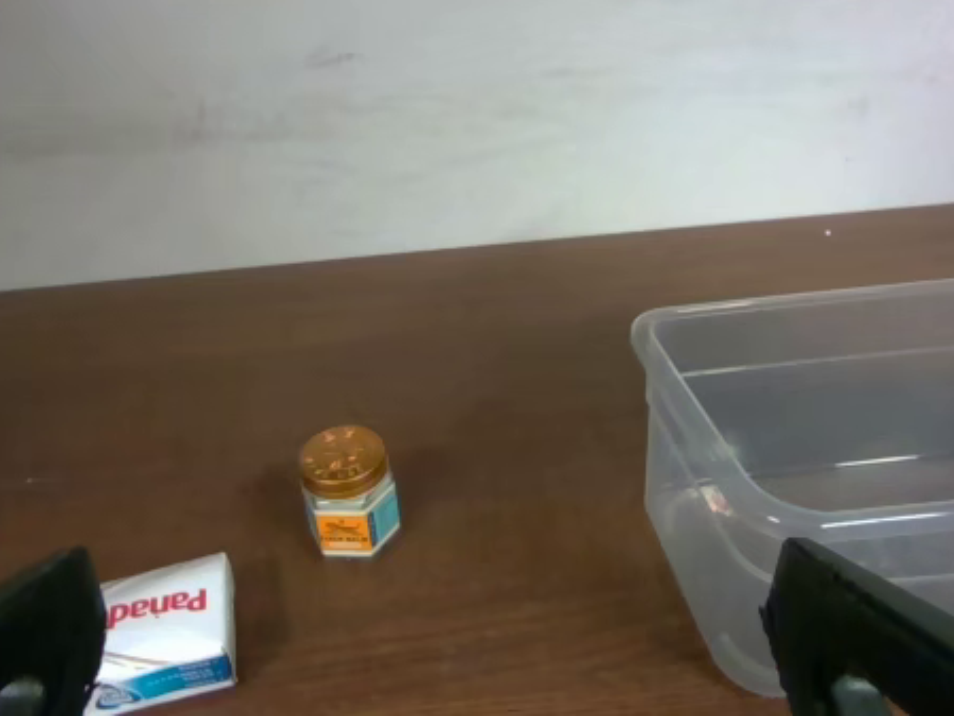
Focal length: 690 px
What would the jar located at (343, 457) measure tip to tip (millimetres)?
58 mm
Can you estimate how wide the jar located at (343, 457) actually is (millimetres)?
38 mm
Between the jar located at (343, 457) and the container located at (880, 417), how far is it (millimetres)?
252 mm
